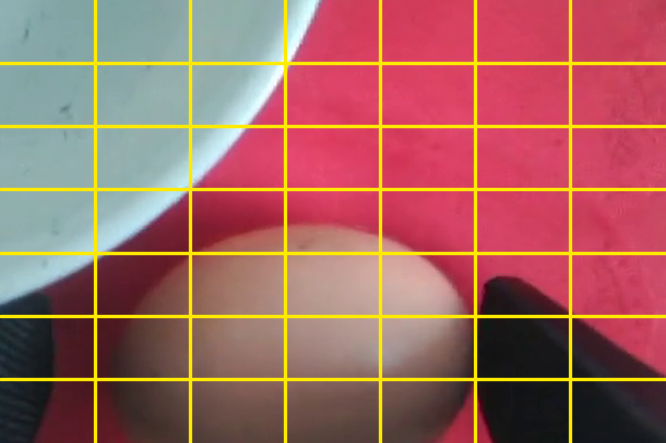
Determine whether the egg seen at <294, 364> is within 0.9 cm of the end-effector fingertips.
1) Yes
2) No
2
